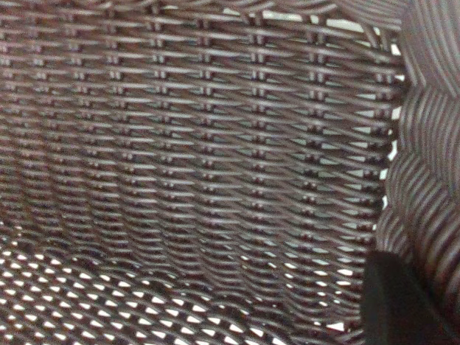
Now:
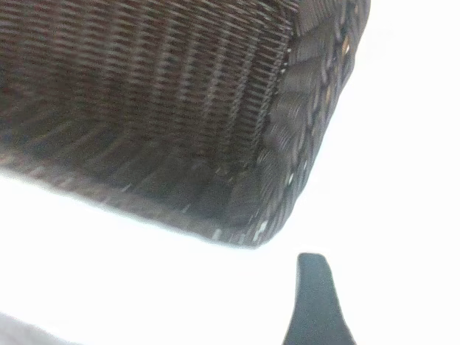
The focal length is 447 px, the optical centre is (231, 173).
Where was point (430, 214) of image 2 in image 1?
out of view
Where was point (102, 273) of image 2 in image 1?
out of view
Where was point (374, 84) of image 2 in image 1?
out of view
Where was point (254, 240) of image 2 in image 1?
out of view
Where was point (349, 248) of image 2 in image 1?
out of view
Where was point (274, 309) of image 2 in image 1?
out of view
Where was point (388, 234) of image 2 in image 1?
out of view
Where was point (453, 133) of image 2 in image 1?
out of view
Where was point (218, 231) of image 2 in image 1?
out of view
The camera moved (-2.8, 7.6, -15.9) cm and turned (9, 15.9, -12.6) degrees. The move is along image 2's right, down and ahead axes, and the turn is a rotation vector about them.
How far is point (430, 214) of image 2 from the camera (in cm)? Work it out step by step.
Match in image 1: out of view, so can't triangulate
Depth by eye ≈ 36.8 cm
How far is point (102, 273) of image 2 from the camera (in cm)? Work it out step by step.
Match in image 1: out of view, so can't triangulate
Depth by eye ≈ 42.6 cm
